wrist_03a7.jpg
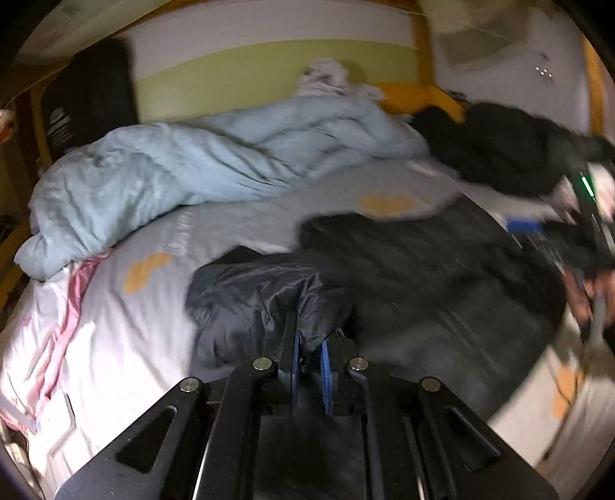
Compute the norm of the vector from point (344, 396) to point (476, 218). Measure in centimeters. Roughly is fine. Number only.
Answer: 40
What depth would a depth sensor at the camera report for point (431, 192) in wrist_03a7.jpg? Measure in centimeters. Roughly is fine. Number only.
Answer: 55
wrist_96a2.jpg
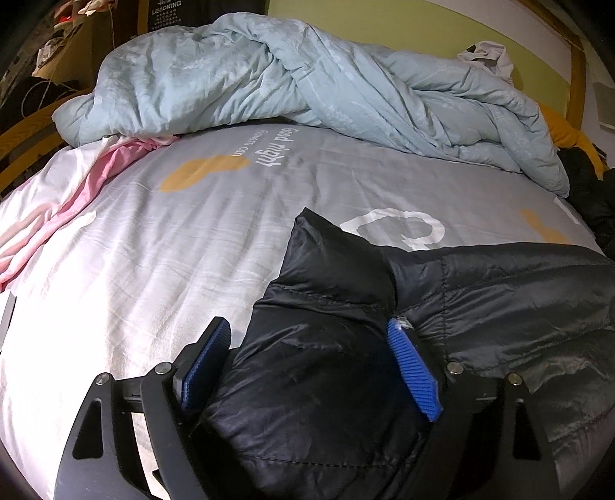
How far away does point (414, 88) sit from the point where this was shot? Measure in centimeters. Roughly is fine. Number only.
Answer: 40
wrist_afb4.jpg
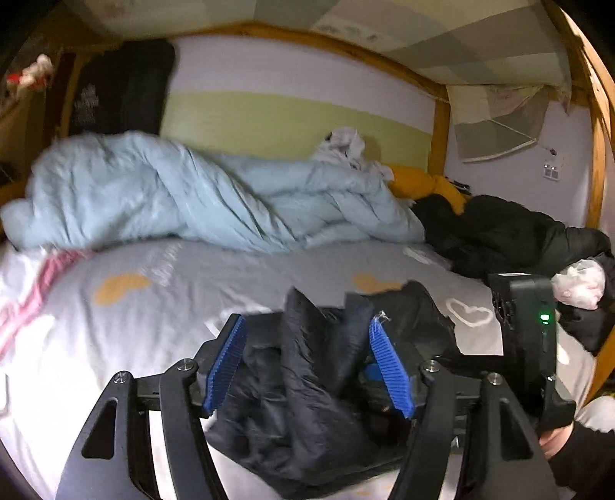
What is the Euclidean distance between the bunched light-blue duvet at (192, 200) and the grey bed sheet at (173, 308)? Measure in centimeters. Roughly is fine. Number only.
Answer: 33
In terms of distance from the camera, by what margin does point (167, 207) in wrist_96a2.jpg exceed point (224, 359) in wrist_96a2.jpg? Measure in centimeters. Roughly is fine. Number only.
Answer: 14
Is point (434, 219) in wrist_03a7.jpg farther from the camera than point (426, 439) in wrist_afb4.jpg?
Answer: yes
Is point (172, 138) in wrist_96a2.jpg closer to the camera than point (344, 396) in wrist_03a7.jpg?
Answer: no
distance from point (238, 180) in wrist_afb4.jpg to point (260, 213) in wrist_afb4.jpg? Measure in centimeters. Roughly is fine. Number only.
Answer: 16
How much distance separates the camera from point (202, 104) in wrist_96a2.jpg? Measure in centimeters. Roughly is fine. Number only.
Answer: 37
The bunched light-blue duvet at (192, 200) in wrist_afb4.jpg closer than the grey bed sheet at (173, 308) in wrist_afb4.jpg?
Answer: no
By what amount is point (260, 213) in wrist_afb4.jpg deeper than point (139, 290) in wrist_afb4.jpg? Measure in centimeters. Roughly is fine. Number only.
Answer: 22
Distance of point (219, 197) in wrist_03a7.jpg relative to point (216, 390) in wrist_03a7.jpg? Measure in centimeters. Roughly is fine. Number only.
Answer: 63
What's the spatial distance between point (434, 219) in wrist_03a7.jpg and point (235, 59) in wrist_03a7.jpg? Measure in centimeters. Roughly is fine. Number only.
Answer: 97
